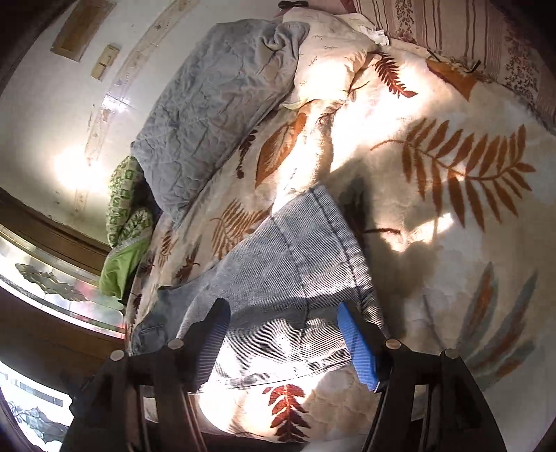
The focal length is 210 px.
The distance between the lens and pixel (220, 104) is 39 cm.
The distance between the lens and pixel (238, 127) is 44 cm.
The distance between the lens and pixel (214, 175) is 54 cm.
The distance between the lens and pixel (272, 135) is 41 cm.
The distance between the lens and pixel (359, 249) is 17 cm.
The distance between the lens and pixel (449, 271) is 13 cm.
